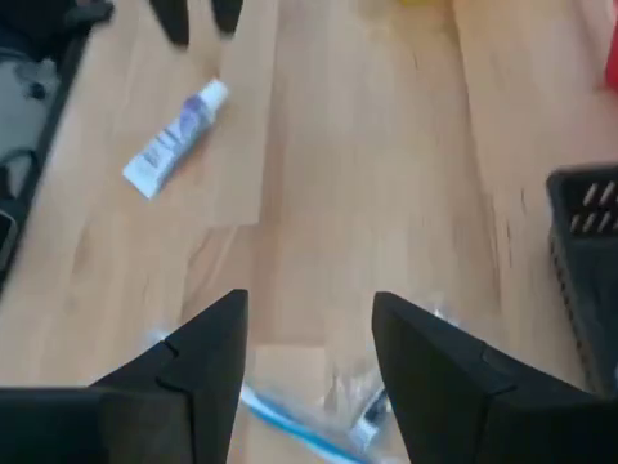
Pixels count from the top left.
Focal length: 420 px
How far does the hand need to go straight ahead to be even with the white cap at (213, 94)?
Approx. 23.3 cm.
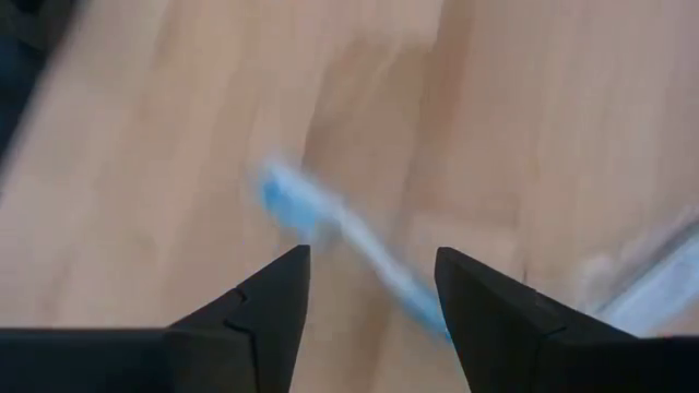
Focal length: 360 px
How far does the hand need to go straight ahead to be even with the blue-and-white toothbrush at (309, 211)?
Approx. 3.6 cm.
